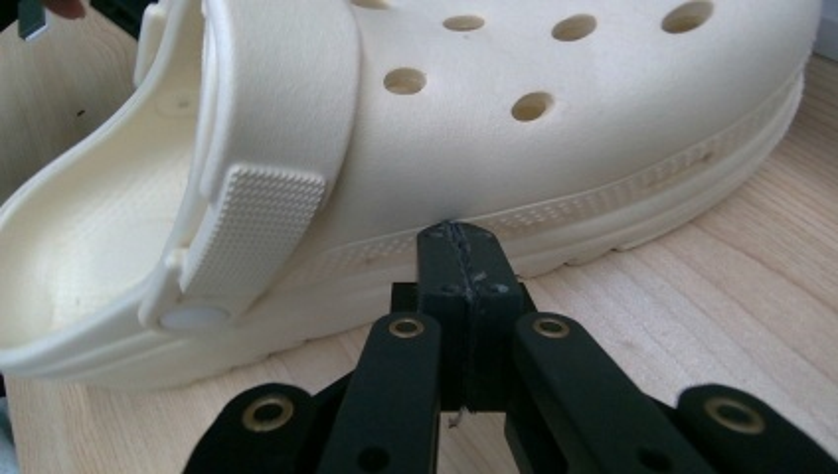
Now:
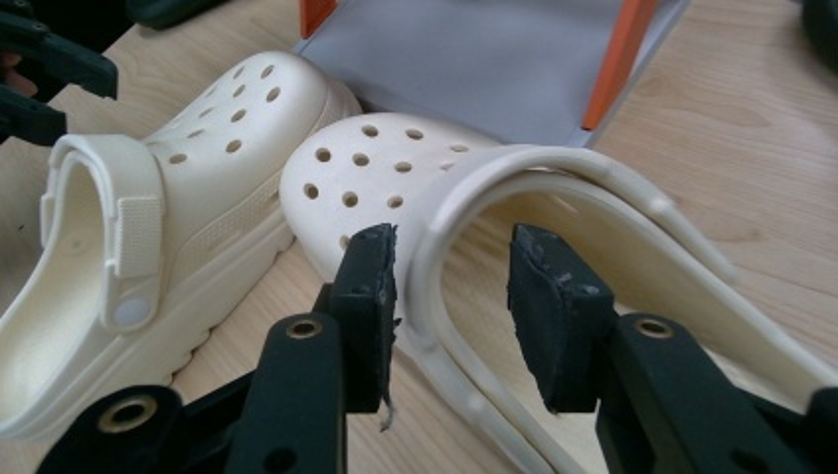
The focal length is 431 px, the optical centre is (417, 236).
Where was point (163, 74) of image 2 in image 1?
out of view
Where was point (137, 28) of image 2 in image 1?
out of view
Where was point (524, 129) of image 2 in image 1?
out of view
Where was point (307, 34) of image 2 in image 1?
out of view
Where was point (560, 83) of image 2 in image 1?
out of view
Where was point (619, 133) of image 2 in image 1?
out of view
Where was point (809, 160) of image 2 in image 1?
out of view
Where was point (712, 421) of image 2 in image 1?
on the gripper
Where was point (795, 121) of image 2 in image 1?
out of view
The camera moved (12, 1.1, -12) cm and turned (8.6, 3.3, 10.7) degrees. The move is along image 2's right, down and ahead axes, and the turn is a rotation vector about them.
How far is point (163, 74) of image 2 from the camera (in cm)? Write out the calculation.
Same point in image 1: out of view, so can't triangulate
Depth by eye: about 40.2 cm
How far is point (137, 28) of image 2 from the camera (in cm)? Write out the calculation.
Same point in image 1: out of view, so can't triangulate
Depth by eye: about 46.4 cm
